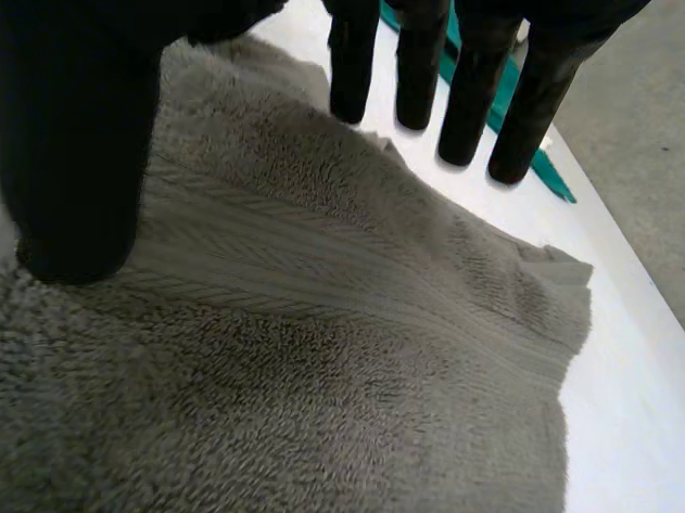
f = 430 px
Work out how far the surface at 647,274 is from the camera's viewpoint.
It's roughly 56.8 centimeters from the lens.
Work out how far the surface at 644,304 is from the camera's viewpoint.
It's roughly 47.5 centimeters from the lens.
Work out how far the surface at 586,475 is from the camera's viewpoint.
It's roughly 23.2 centimeters from the lens.
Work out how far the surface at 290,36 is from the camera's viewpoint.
It's roughly 30.9 centimeters from the lens.
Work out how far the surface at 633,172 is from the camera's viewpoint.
It's roughly 61.5 centimeters from the lens.
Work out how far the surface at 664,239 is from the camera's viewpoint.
It's roughly 56.5 centimeters from the lens.
